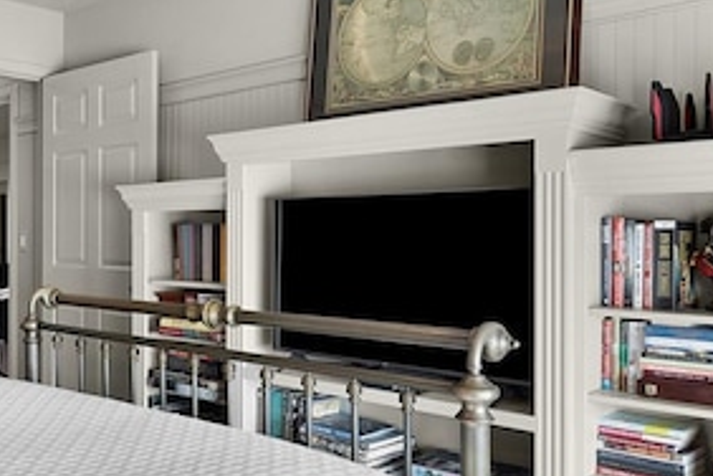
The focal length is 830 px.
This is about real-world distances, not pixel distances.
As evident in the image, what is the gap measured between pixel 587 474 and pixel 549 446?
4.7 inches

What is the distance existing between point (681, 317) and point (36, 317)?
1.88 meters

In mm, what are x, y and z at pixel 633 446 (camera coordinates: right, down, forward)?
(714, 557, 2376)

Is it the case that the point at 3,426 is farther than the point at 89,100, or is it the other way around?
the point at 89,100

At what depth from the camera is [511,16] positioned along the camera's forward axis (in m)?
2.81

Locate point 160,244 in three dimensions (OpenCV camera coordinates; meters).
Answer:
(-0.87, 0.03, 3.58)

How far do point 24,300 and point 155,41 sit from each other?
1.71 metres

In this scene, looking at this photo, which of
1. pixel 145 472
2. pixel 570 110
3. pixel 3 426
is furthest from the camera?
pixel 570 110

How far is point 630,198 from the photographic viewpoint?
2.56m

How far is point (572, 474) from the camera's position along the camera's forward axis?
2365mm

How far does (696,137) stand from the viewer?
2.32 m

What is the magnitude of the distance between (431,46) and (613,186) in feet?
3.02

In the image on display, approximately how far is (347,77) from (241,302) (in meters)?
0.94

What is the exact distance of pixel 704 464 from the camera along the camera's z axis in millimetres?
2448

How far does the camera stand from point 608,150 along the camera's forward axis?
7.61 ft

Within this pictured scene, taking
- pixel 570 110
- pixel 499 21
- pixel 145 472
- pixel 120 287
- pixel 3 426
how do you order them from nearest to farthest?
pixel 145 472 → pixel 3 426 → pixel 570 110 → pixel 499 21 → pixel 120 287

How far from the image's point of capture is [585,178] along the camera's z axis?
2.37 m

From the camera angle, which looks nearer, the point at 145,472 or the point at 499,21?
the point at 145,472

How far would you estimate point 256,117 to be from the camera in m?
3.55

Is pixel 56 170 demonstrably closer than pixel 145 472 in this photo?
No

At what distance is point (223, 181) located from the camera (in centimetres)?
323

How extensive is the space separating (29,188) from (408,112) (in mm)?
2711

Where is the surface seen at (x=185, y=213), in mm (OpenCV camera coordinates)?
(-778, -109, 3688)
